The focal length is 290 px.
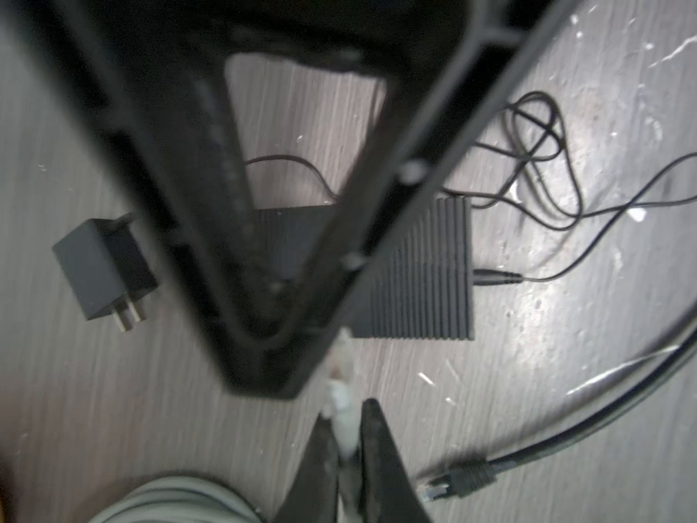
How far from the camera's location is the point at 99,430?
21.4 cm

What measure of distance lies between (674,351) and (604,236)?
61 millimetres

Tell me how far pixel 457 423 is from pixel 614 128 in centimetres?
17.4

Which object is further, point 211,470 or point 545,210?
point 211,470

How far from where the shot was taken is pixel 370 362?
0.590 ft

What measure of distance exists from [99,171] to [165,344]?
0.401 feet

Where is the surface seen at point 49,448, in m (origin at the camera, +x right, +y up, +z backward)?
(-0.222, -0.129, -0.222)

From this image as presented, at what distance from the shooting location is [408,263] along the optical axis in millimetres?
147

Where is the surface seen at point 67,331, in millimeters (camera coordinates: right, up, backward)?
(-204, -47, -214)

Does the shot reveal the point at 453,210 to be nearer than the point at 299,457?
Yes

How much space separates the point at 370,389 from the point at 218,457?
0.113 metres

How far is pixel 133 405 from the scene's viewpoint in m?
0.209

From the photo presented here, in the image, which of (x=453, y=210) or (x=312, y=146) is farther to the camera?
(x=312, y=146)

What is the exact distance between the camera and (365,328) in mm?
153

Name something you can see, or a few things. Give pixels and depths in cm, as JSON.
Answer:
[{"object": "switch", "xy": [427, 272], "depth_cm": 14.5}]

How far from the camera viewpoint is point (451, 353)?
172 millimetres

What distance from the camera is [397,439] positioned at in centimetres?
18.0

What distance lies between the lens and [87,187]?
0.675 ft
